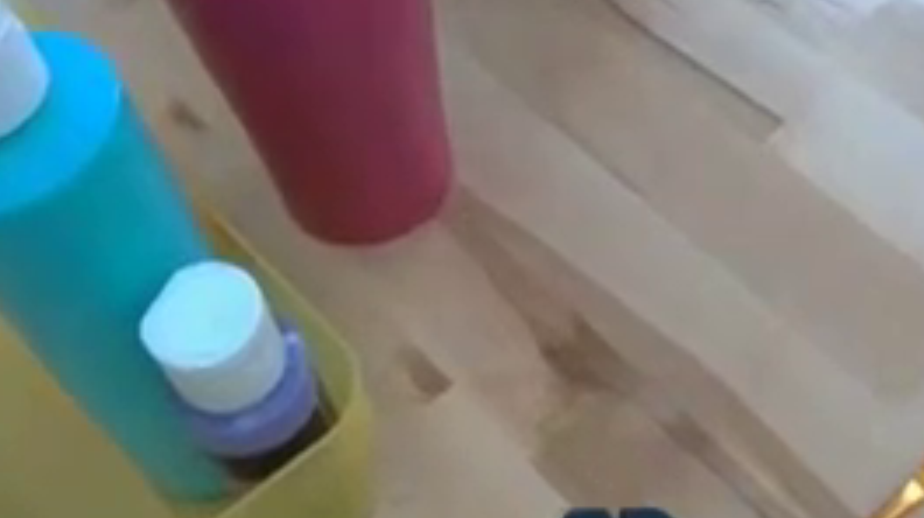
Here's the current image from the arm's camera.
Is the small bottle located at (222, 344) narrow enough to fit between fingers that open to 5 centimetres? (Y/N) Y
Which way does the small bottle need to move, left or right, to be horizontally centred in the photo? right
